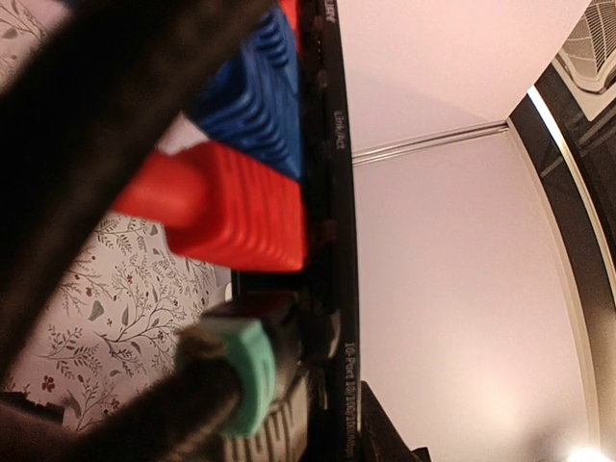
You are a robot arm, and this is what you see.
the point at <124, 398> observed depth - 32.4 cm
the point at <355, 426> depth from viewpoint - 6.5 cm
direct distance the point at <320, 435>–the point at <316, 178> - 6.0 cm
